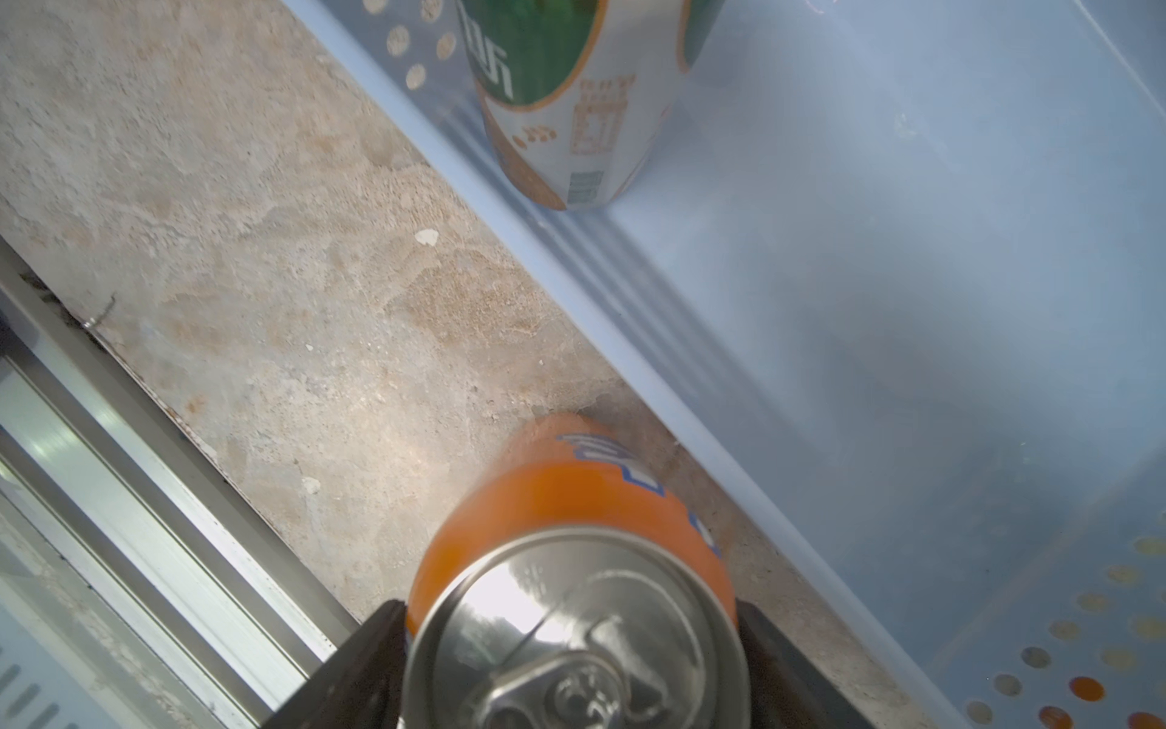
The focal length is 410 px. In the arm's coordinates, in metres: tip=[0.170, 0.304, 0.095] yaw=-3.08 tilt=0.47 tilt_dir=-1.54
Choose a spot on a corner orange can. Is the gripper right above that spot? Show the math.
Corner orange can: pixel (572, 616)
Where the gripper would land: (567, 621)
Error right in the picture ~ 0.000 m
Error up in the picture ~ 0.016 m
Picture right, in the arm's axes = (cos(yaw), sin(yaw)) = (cos(-3.08), sin(-3.08)) = (-0.998, -0.062)
Picture up, in the arm's axes = (-sin(yaw), cos(yaw)) = (0.062, -0.998)
Move = error right * picture right + error up * picture up = 0.000 * (-0.998, -0.062) + 0.016 * (0.062, -0.998) = (0.001, -0.016) m
Goal = tip + move = (0.170, 0.304) + (0.001, -0.016) = (0.171, 0.288) m
Distance to move = sqrt(0.001**2 + (-0.016)**2) = 0.016 m
Lined up (within 0.02 m)? 0.016 < 0.02, so yes
